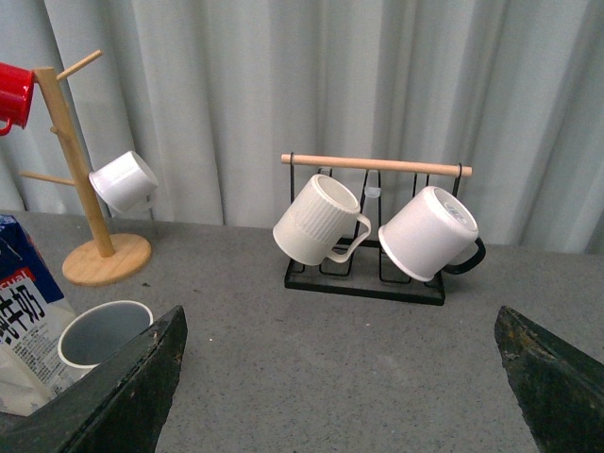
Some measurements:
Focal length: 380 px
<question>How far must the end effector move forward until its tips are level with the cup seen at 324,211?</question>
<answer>13 in.</answer>
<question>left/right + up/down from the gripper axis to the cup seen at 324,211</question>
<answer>Right 1 in, down 5 in.</answer>
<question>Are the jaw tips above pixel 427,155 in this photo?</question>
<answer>No.</answer>
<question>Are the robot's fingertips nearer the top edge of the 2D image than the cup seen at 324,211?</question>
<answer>No.</answer>
